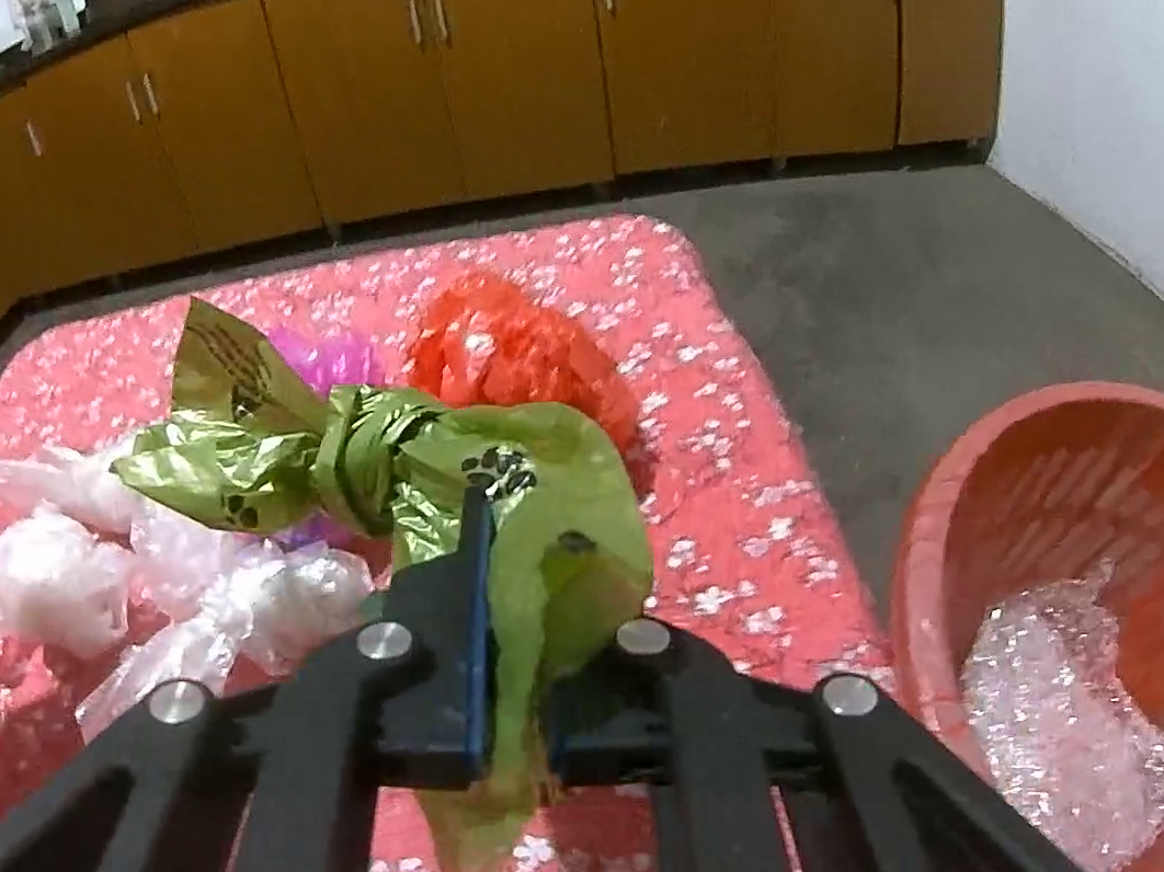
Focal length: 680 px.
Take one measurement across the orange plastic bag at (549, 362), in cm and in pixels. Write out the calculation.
True span ≈ 8.6 cm
Edge pixels: (420, 324), (628, 386)
Span in the image = √((628 − 420)² + (386 − 324)²) = 217 px
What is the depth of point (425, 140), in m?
1.56
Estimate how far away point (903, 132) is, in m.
1.53
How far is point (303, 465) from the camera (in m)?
0.15
